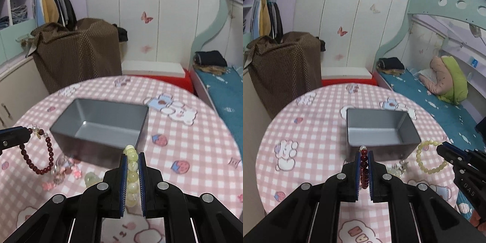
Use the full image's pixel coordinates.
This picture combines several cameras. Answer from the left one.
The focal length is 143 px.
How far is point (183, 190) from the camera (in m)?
0.191
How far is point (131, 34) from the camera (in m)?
1.296
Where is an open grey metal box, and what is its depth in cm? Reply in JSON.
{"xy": [99, 125], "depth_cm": 29.8}
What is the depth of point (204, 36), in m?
1.142
